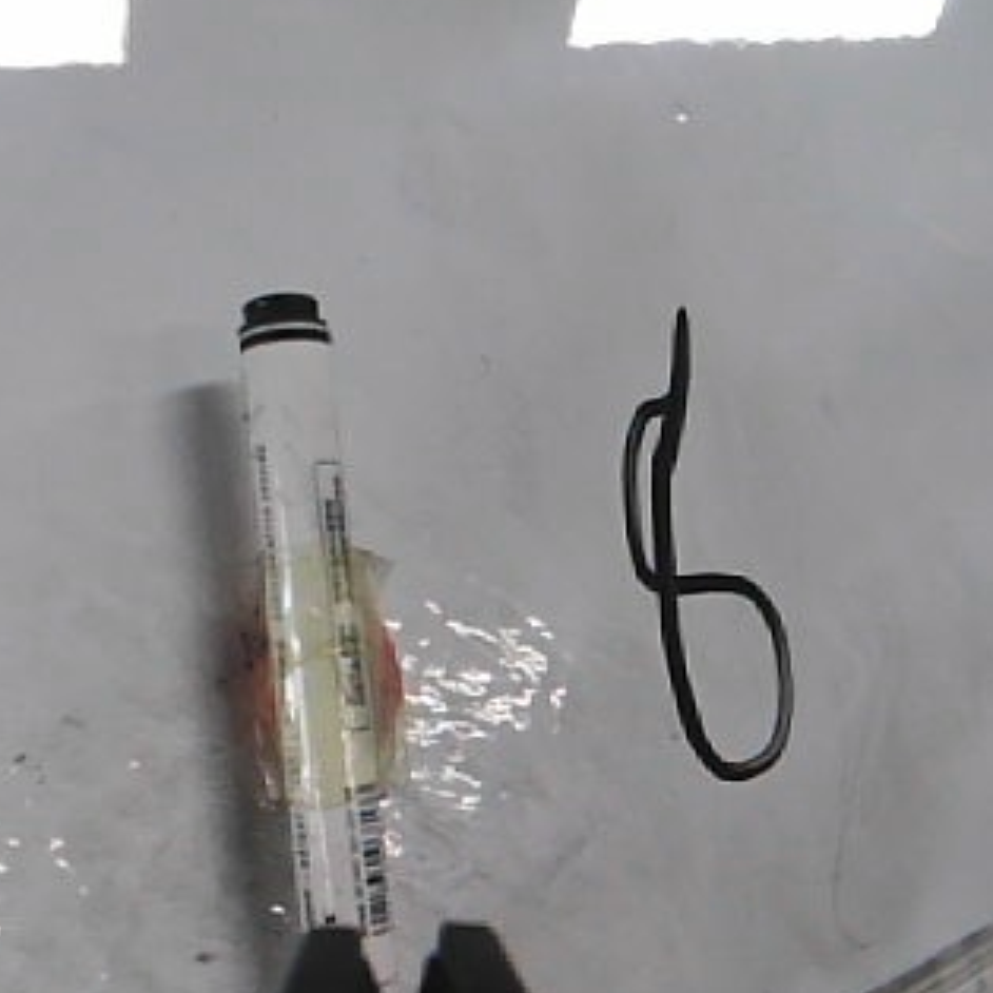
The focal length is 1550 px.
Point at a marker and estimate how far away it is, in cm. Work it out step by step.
Position in the image: (324, 665)
Endpoints: (269, 644), (361, 635)
Span in the image = sqrt((361 - 269)^2 + (644 - 635)^2) = 92 px
True span: about 1.5 cm
Depth = focal length * true span / span in the image = 1550 * 1.5 / 92 = 25.3 cm
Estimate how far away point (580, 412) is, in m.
0.323
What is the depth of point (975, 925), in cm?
37.6
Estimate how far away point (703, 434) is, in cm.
34.4
